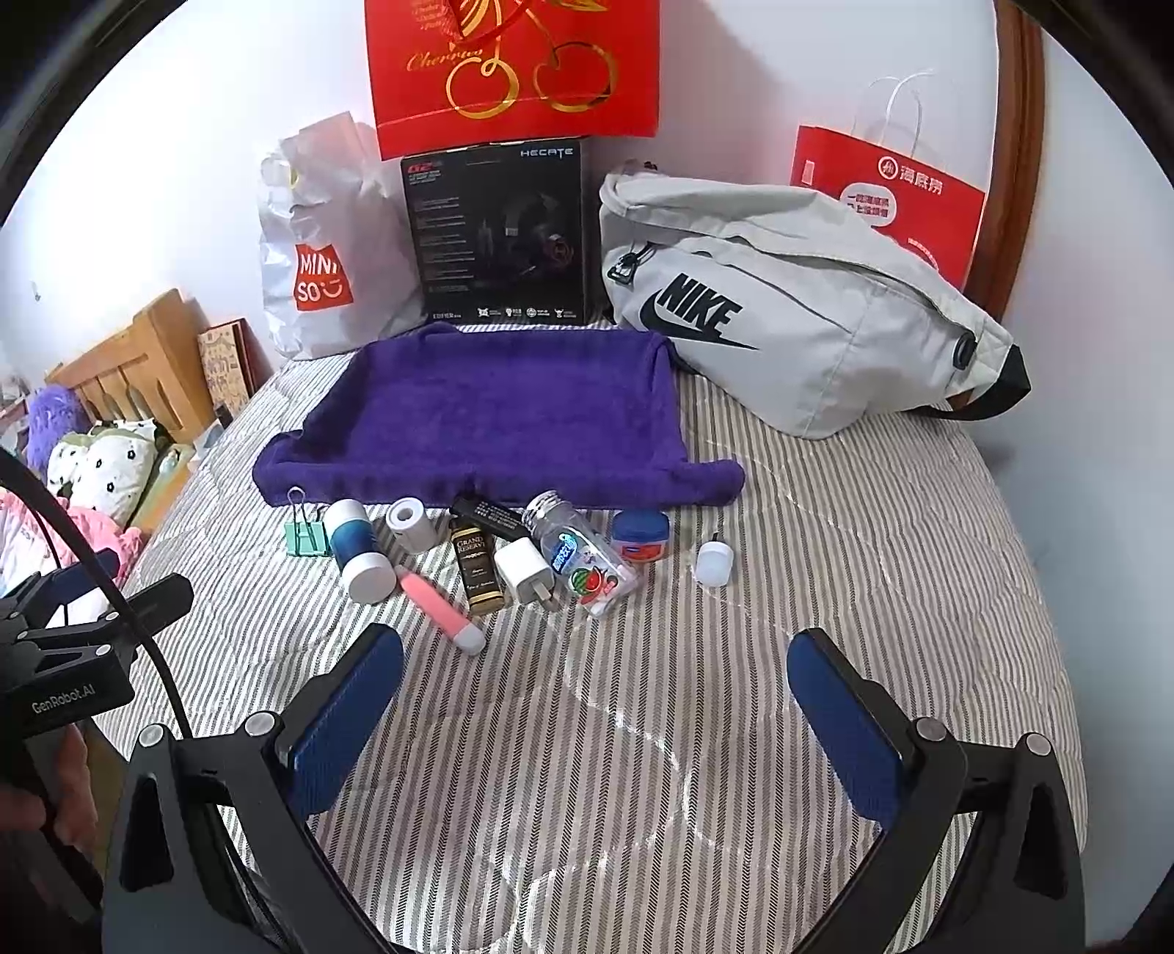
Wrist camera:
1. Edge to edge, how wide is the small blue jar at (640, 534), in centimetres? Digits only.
3.7
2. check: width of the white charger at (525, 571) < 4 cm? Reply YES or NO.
YES
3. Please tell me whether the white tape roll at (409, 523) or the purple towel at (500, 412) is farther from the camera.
purple towel
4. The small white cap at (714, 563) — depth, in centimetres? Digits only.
27.6
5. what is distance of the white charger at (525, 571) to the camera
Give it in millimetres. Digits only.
264
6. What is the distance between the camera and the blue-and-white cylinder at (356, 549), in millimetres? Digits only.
266
